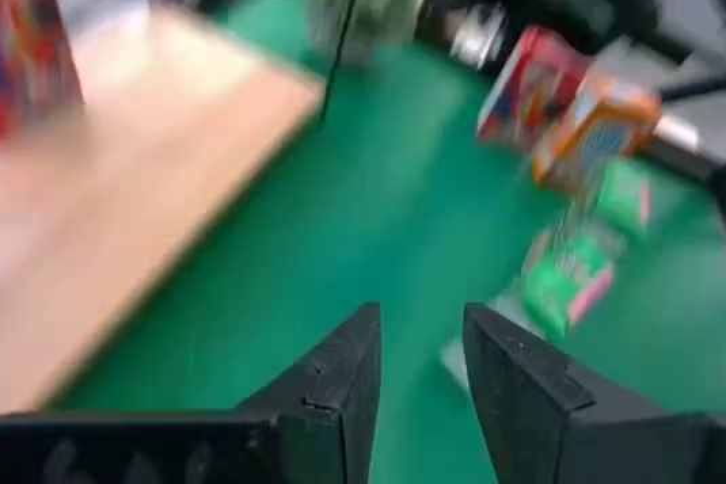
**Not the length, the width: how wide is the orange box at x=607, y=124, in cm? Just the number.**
7.5

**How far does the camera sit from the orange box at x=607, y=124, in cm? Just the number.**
45.2

